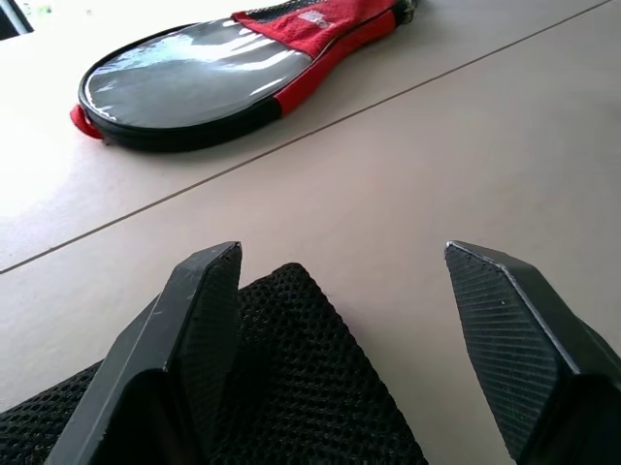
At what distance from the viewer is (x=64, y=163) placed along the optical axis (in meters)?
0.263

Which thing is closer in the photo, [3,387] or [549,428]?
[549,428]

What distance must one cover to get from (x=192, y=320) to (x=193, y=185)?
7.30 inches

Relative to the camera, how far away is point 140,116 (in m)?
0.262

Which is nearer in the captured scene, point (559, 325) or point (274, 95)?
point (559, 325)

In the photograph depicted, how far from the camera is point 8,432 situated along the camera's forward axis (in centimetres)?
11.5

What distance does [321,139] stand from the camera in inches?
10.19

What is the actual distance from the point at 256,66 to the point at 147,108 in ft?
0.299

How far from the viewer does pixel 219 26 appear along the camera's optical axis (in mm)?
358

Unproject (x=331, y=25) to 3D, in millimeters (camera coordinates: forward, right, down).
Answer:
(308, 16, -168)

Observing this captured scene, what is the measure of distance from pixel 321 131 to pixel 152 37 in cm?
21.1

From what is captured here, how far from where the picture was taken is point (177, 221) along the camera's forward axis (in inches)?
8.45

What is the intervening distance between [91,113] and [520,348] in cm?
29.4

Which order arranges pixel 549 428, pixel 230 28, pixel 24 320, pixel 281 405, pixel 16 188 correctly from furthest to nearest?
pixel 230 28, pixel 16 188, pixel 24 320, pixel 281 405, pixel 549 428

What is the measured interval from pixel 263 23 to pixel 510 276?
0.341 m

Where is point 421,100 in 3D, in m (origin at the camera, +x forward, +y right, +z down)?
(0.276, 0.080, -0.096)

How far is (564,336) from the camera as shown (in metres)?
0.060

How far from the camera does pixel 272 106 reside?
26.4cm

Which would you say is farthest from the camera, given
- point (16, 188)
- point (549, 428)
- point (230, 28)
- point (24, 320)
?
point (230, 28)

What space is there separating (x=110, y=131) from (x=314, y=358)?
0.224m

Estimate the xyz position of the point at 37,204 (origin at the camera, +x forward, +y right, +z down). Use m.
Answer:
(0.233, -0.169, -0.018)

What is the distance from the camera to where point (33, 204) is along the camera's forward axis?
0.766 feet

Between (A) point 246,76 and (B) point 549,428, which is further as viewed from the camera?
(A) point 246,76
